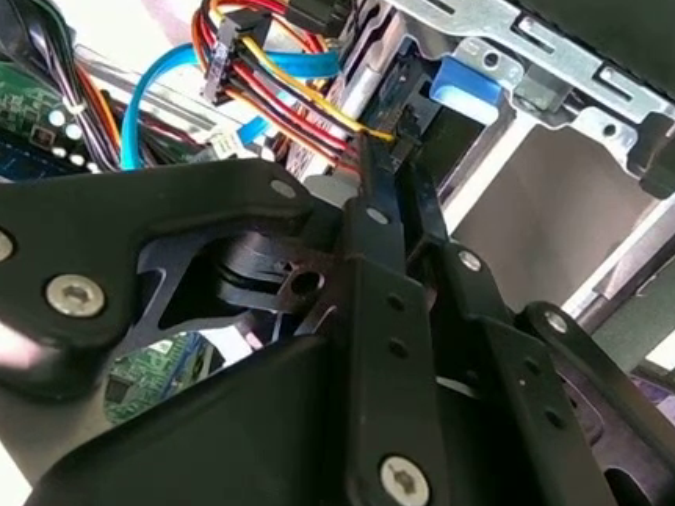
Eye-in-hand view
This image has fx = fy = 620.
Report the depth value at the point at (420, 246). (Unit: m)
Somewhere near 0.129 m.
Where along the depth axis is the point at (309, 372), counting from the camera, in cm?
Estimated at 8.3 cm.
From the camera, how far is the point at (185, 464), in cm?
Close to 6.4 cm.
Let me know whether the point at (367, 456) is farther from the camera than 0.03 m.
yes
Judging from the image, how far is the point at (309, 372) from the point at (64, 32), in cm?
Estimated: 20.6 cm.
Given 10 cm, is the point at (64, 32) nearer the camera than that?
no
